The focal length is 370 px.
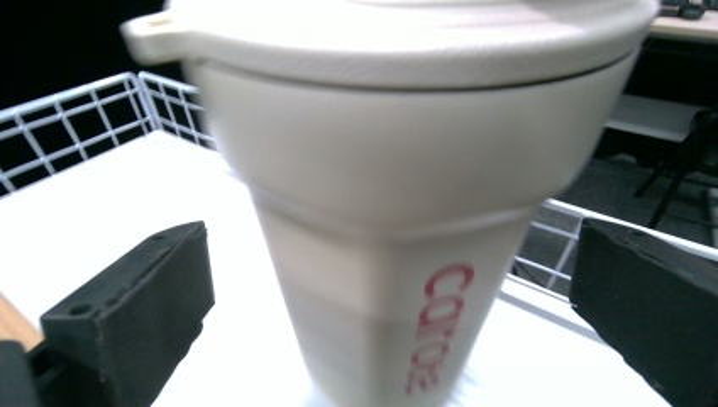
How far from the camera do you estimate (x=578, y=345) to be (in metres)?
0.16

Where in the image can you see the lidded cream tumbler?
(398, 221)

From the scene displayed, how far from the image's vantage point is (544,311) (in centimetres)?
17.6
